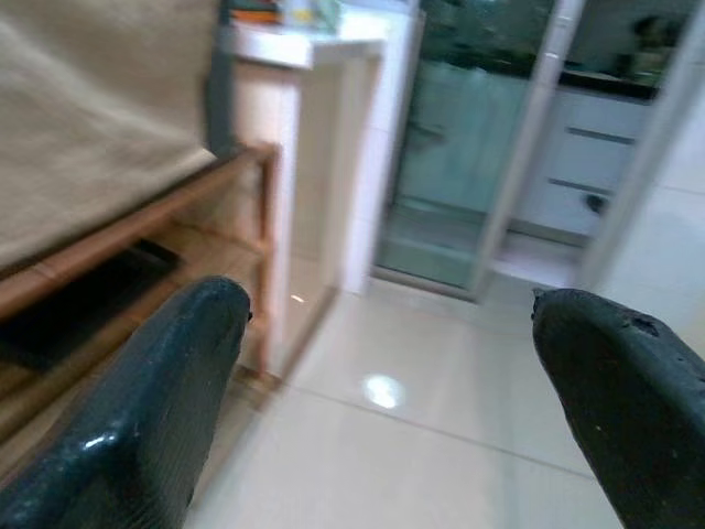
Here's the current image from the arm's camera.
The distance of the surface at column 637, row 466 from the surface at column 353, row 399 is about 42 in.
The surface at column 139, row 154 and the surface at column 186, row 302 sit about 17 in from each other.
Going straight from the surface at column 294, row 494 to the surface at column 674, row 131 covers 48 in.
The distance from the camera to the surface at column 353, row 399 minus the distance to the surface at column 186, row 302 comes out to 40 in.
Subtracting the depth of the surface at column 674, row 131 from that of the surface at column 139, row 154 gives -25 in.
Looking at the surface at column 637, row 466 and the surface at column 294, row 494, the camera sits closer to the surface at column 637, row 466.
